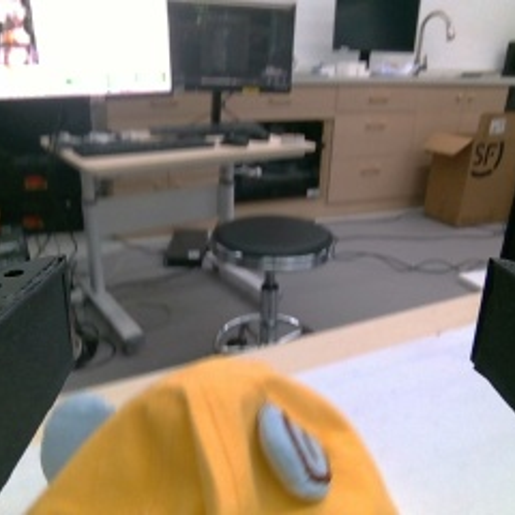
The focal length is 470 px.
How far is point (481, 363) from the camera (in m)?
0.100
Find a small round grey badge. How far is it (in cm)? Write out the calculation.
Position in the image: (292, 451)
Edges: (258, 421), (328, 491)
Apparent span = √((328 - 258)² + (491 - 421)²) = 99 px
Actual span ≈ 4.1 cm
Distance = focal length · actual span / apparent span = 470 · 4.1 / 99 = 19.5 cm
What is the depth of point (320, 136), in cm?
271.2
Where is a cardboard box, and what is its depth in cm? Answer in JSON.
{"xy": [473, 164], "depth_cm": 263.6}
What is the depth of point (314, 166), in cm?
281.4
